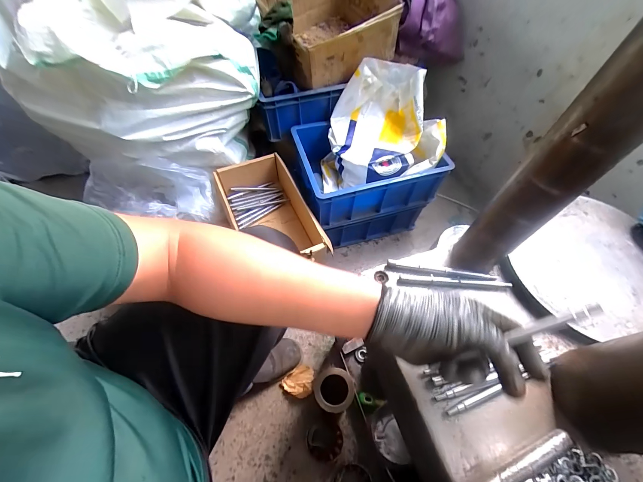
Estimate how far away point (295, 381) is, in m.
0.73
